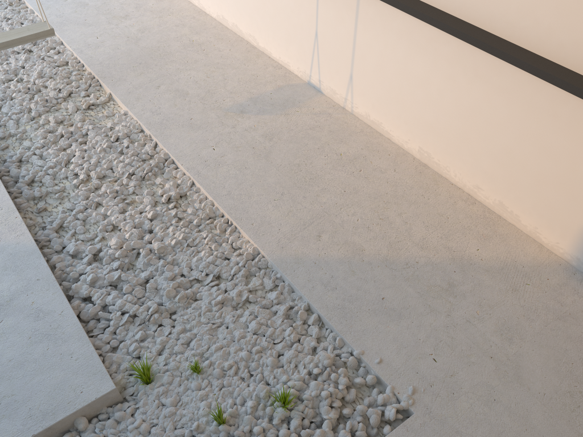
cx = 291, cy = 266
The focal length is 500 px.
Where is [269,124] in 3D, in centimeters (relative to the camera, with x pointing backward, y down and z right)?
(-300, -84, -13)

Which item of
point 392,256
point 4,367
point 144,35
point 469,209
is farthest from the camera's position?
point 144,35

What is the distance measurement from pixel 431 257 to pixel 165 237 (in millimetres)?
1267

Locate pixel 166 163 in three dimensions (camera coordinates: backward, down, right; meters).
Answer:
(-2.80, -0.57, -0.70)

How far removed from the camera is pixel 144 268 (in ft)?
7.56

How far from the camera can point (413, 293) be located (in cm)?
218

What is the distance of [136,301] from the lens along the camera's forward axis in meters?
2.17

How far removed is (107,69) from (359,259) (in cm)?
233

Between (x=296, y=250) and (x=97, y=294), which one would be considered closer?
(x=97, y=294)

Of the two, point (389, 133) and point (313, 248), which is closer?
point (313, 248)

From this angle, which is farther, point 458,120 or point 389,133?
point 389,133

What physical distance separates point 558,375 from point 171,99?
263 cm

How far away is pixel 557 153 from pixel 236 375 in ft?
5.23

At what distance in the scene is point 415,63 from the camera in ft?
8.13

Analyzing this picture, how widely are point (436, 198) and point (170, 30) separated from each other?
98.9 inches

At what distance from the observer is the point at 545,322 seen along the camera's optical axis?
2.08m

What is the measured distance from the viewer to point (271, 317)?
2.15m

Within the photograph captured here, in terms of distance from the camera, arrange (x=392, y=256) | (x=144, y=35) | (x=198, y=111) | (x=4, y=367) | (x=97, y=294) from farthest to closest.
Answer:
(x=144, y=35), (x=198, y=111), (x=392, y=256), (x=97, y=294), (x=4, y=367)

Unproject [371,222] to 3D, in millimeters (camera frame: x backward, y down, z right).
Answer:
(-2460, -212, 391)

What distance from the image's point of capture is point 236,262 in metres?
2.34

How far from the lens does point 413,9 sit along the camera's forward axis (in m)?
2.21

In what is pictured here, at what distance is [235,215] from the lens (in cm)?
249

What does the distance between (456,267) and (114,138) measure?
2.05 metres
